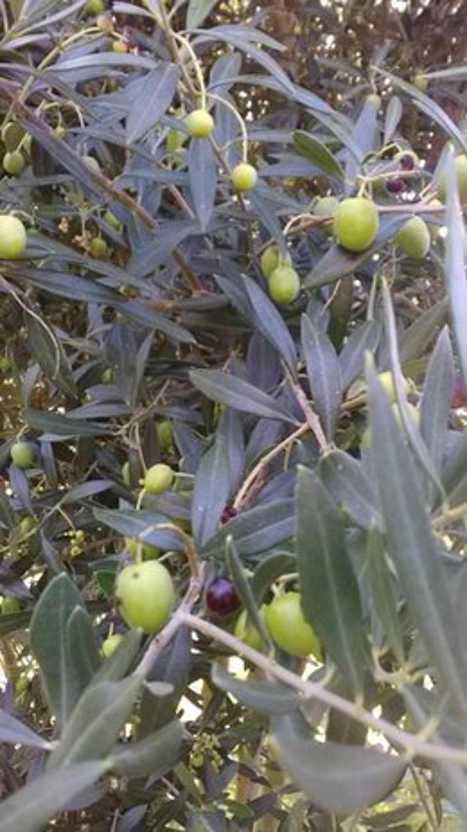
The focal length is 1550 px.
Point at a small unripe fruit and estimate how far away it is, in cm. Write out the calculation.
Pixel: (146, 595)
Endpoints: (140, 563), (149, 631)
Span in pixels = sqrt((149 - 140)^2 + (631 - 563)^2) = 69 px
Real span: about 1.9 cm
Depth = focal length * real span / span in pixels = 1550 * 1.9 / 69 = 42.7 cm
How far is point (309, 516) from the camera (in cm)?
38.3
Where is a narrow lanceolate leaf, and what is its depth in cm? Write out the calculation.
Pixel: (329, 579)
Endpoints: (302, 468), (354, 689)
Span in pixels = sqrt((354 - 302)^2 + (689 - 468)^2) = 227 px
Real span: about 5.7 cm
Depth = focal length * real span / span in pixels = 1550 * 5.7 / 227 = 38.9 cm
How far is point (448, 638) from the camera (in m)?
0.355
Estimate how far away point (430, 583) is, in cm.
35.5
